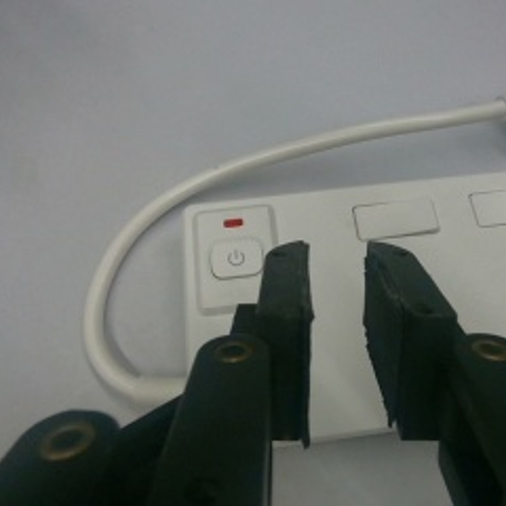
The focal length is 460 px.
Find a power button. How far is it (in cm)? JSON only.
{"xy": [237, 254], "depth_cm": 15.9}
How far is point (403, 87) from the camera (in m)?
0.220
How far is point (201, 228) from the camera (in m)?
0.163
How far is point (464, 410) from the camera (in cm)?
6.4
